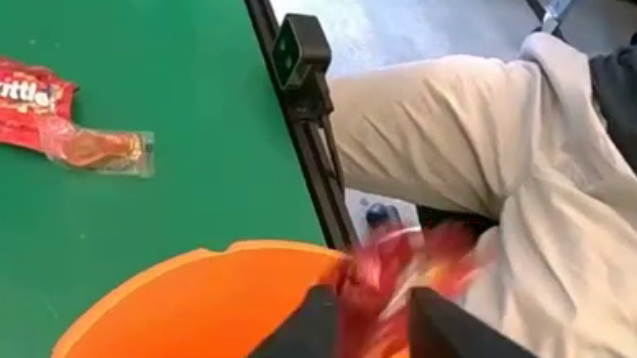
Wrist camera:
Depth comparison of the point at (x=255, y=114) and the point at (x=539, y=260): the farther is the point at (x=539, y=260).
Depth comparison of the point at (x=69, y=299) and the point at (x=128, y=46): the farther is the point at (x=128, y=46).
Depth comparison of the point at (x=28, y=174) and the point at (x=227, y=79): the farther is the point at (x=227, y=79).
